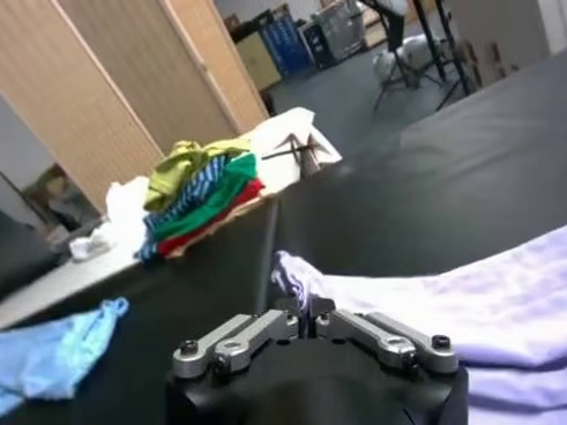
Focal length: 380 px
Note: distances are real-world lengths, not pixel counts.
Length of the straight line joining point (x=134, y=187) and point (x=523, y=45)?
It's about 1.36 meters.
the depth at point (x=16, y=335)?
0.76 meters from the camera.
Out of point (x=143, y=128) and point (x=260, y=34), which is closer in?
Point (x=143, y=128), it seems.
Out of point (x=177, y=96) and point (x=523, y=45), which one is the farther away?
point (x=177, y=96)
